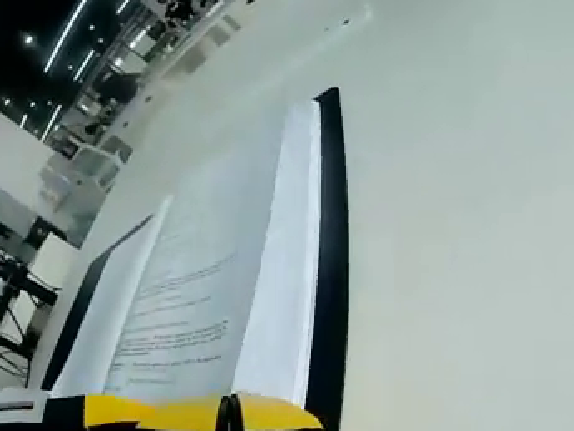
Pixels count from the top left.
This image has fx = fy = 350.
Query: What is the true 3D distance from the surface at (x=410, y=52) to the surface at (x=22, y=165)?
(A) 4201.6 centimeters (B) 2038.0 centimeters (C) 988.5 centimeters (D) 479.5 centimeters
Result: D
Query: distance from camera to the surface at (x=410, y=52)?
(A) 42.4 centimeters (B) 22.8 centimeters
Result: B
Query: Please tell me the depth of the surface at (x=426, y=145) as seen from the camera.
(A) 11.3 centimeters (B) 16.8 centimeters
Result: B
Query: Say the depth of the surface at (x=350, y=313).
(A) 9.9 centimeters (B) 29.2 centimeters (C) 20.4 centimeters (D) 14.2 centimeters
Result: D
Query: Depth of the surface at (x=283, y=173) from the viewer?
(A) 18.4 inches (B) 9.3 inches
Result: B
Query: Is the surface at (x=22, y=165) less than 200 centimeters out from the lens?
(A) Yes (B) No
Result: B
